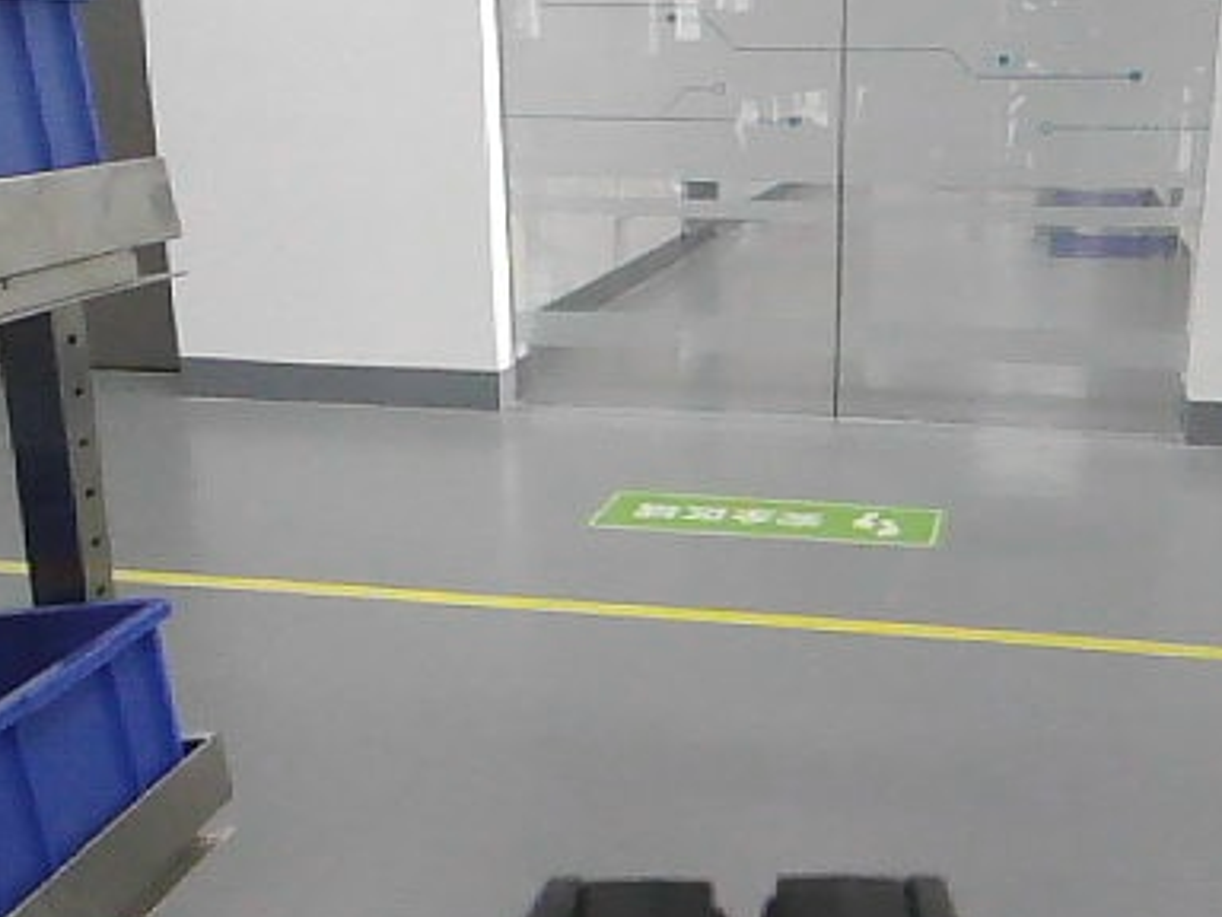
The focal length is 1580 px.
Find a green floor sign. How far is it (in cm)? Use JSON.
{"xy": [634, 507], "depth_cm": 334.0}
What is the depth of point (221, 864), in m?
1.960
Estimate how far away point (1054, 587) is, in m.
2.855
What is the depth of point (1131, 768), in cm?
218.1
